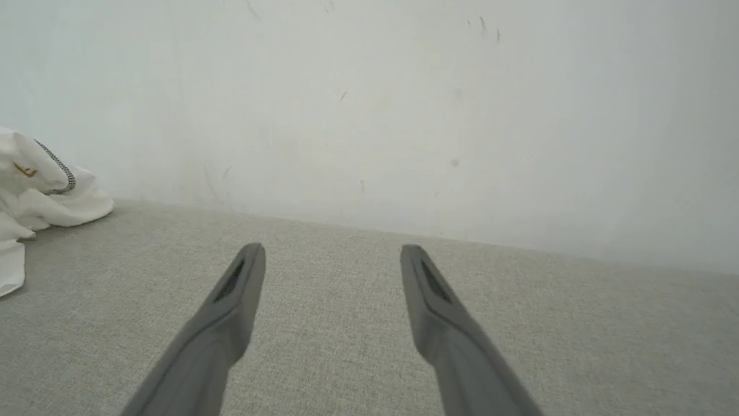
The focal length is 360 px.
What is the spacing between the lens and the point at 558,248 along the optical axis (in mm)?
522

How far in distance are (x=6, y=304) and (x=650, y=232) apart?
693 millimetres

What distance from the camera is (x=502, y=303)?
29.4 centimetres

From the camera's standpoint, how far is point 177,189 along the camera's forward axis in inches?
24.08

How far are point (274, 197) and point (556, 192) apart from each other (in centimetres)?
40.5

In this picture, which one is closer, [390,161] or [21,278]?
[21,278]

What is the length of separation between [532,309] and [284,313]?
0.192m

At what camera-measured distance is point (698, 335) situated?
0.278m

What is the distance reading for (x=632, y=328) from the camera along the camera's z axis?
28.0cm

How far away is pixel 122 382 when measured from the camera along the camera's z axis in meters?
0.199

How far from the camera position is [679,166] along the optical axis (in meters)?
0.443

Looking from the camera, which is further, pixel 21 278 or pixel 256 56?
pixel 256 56

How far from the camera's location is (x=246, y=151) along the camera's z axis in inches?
21.47

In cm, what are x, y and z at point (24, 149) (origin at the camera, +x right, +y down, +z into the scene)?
(-34.3, -5.9, 31.8)

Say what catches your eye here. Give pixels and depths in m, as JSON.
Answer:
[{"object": "white wall", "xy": [336, 59], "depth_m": 0.453}]

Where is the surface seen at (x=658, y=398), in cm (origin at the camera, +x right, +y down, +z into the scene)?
(17.2, 11.3, 22.2)

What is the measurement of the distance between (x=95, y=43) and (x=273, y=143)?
0.318 meters

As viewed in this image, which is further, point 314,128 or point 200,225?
point 314,128
